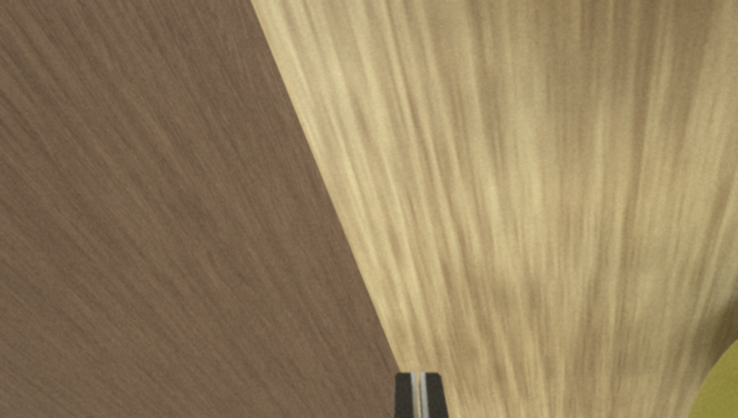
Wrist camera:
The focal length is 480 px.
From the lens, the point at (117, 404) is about 215 cm away.
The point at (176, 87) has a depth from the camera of 109 cm.
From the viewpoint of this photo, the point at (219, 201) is 131 cm away.
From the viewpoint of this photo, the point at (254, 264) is 146 cm away.
